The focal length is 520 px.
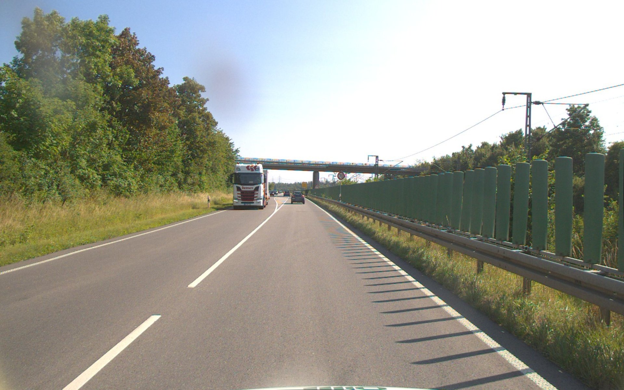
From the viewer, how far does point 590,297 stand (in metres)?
5.40

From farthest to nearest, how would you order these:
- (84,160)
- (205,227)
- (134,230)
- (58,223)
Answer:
(84,160)
(205,227)
(134,230)
(58,223)

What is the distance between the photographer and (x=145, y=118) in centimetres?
3297

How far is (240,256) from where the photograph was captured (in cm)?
1223

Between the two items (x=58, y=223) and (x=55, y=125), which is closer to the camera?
(x=58, y=223)

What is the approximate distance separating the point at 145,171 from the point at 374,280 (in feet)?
95.2

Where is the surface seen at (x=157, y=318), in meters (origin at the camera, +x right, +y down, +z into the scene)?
(-1.89, 1.44, 6.21)

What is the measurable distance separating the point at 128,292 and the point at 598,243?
21.0 feet

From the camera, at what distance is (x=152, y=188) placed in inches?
1395

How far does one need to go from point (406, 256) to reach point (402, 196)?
5076 millimetres

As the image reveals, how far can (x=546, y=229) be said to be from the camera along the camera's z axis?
7283mm

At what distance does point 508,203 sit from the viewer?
28.4ft

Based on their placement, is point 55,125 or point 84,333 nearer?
point 84,333

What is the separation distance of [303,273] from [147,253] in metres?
4.78

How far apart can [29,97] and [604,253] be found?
20.9 metres

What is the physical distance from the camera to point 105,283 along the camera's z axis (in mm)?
8621

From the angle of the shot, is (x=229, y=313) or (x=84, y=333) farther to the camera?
(x=229, y=313)

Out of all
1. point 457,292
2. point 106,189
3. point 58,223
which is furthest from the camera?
point 106,189

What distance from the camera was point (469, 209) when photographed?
34.9ft

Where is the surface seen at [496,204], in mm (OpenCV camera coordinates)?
(3176, 211, 9310)

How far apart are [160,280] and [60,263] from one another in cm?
339

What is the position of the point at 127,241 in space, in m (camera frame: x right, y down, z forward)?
(-5.62, 1.42, 15.53)

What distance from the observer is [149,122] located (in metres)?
33.0
